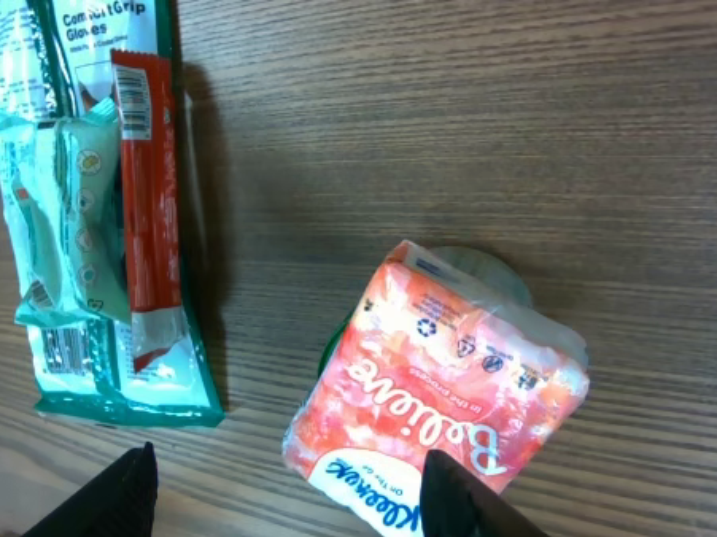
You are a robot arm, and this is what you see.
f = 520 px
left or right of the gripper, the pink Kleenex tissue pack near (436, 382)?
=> Right
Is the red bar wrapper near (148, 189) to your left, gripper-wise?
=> Yep
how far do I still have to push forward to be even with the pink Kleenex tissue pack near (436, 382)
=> 33 millimetres
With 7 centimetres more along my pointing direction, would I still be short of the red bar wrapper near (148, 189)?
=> Yep
